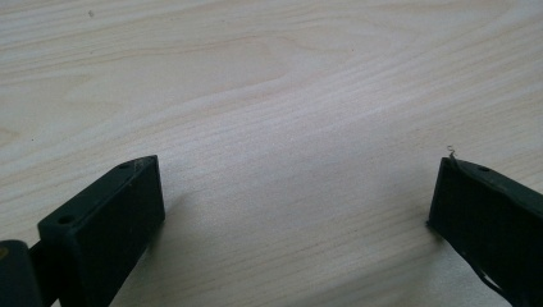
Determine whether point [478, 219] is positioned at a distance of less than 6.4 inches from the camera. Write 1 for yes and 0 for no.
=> 1
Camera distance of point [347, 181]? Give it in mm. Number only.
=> 107
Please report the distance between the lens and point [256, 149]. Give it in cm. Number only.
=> 11.3
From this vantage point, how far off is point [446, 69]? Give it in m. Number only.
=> 0.130
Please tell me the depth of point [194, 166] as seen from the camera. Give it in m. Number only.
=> 0.110
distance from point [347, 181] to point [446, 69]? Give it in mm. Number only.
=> 77
